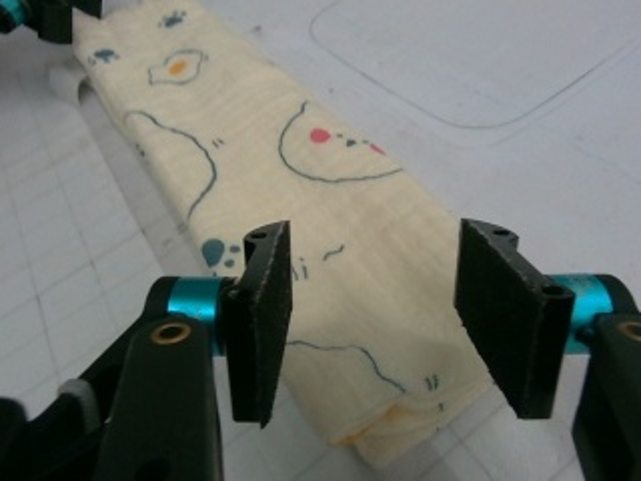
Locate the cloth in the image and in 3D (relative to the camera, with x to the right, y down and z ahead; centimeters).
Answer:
(307,201), at (-0.4, -1.3, 14.8)

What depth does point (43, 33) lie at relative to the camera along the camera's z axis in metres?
0.229

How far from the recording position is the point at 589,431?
6.6cm

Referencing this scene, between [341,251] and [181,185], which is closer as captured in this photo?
[341,251]

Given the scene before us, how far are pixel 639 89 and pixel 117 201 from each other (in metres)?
0.226

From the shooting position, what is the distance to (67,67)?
256 millimetres

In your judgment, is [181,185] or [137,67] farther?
[137,67]

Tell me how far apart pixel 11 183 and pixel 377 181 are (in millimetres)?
192

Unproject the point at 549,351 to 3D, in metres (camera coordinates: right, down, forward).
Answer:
(0.035, 0.017, 0.066)

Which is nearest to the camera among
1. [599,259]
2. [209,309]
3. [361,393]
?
[209,309]

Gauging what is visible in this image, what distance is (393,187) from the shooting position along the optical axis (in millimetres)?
142

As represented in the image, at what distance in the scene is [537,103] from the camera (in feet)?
0.589

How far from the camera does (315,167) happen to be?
0.505ft

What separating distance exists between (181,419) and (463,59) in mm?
207

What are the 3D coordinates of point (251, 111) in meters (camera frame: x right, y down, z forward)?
(-0.028, -0.053, 0.177)

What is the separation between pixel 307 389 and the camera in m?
0.104

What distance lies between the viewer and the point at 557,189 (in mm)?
153

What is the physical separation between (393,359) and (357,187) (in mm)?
62
